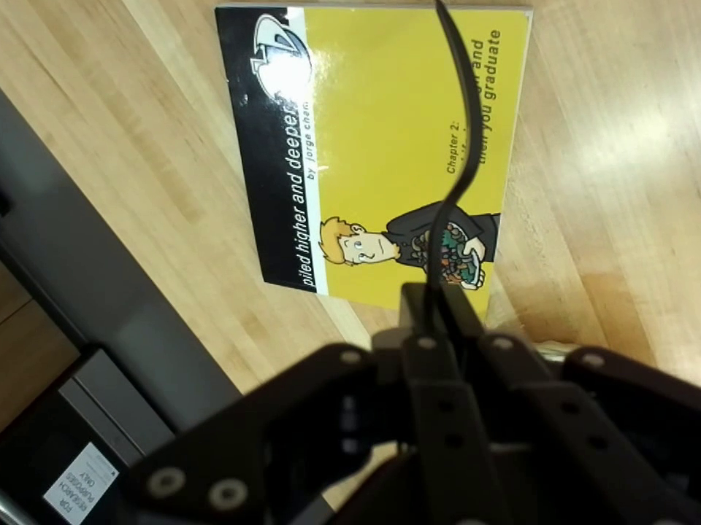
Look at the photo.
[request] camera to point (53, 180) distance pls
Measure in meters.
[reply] 1.996 m.
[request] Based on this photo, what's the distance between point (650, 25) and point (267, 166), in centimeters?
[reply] 25.0 cm.
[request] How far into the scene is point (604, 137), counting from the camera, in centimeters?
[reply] 31.7 cm.
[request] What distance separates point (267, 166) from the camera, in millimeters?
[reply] 395 mm.
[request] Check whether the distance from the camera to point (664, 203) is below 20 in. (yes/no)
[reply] Yes.
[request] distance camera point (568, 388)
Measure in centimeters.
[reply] 10.3 cm.
